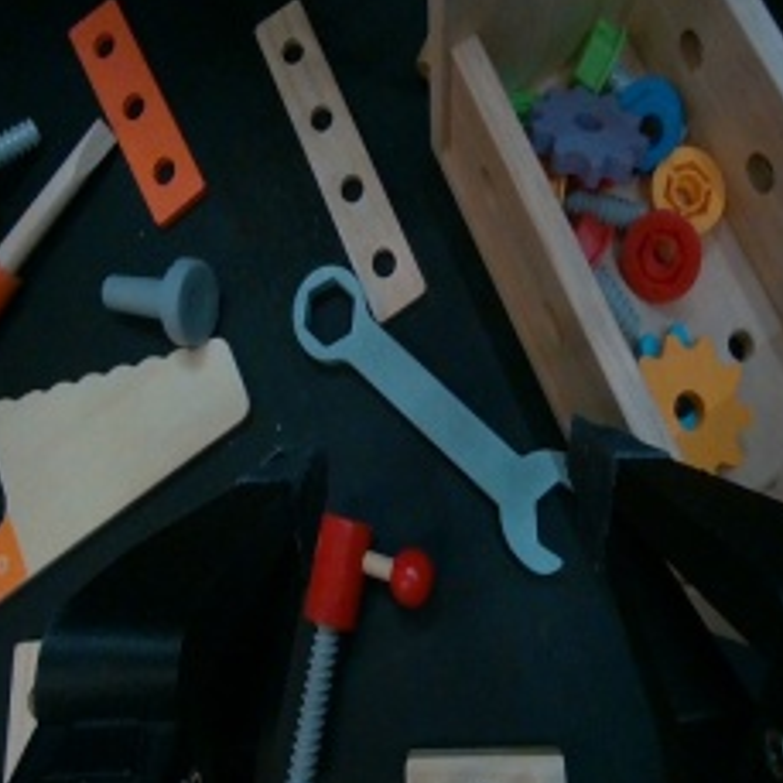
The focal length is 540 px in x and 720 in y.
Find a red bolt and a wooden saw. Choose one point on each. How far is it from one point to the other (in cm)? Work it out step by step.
Red bolt: pixel (343, 603), depth ≈ 22.4 cm
Wooden saw: pixel (104, 449), depth ≈ 25.8 cm
Difference in the image plane ≈ 12.9 cm
Depth difference = 25.8 - 22.4 = 3.4 cm
Total distance = sqrt(difference in the image plane^2 + depth difference^2) = sqrt(12.9^2 + 3.4^2) = 13.3 cm
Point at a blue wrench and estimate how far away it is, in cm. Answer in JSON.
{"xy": [429, 398], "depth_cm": 25.5}
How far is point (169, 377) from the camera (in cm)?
26.3
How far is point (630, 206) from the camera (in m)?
0.243
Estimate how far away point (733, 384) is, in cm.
22.8
